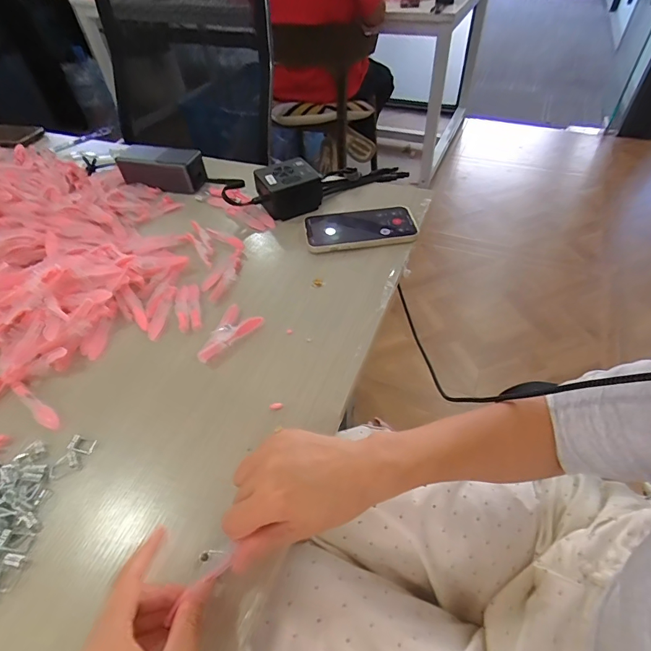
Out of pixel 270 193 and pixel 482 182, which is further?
pixel 482 182

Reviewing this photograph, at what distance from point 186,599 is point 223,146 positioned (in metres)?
1.88

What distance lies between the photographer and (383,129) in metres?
2.29

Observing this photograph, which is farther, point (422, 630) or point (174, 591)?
point (422, 630)

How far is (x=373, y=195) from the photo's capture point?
1.926ft

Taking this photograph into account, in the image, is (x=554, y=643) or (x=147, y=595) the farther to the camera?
(x=554, y=643)

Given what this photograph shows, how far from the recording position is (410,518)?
36.3 centimetres

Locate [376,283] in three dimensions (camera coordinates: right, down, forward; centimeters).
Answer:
(7.0, -5.7, 54.6)

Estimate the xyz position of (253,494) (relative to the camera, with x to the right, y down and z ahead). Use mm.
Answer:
(-48, 113, 269)

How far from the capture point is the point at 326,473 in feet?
0.91

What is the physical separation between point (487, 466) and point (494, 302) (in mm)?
1251

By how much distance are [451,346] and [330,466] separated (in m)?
1.19

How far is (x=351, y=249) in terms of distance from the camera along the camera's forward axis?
0.51 metres

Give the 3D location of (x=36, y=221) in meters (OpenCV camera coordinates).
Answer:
(-0.406, -0.147, 0.563)

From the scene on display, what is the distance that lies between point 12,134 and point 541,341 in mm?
1560

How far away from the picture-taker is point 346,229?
51.5cm

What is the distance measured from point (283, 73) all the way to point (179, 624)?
1590 millimetres

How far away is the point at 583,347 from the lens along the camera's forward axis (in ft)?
4.42

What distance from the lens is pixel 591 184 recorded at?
2.08 meters

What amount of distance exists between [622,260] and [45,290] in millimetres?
1955

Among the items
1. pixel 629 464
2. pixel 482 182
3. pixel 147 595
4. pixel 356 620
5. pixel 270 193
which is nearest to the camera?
pixel 147 595

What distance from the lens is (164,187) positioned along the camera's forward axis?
619mm

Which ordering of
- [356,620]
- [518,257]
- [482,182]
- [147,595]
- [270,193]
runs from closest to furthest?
[147,595] → [356,620] → [270,193] → [518,257] → [482,182]
